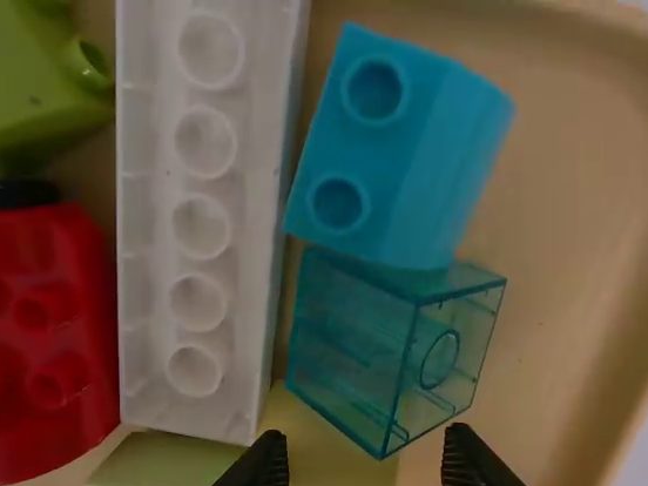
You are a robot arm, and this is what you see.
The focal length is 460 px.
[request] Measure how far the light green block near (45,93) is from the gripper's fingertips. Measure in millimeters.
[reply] 89mm
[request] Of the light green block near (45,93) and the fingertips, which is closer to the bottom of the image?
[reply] the fingertips
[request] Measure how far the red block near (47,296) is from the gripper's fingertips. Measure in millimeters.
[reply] 71mm
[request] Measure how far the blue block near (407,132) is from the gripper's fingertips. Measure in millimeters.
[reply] 64mm
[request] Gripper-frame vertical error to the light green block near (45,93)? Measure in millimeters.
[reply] up by 68mm
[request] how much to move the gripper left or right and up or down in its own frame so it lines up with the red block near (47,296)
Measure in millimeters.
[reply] left by 63mm and up by 32mm
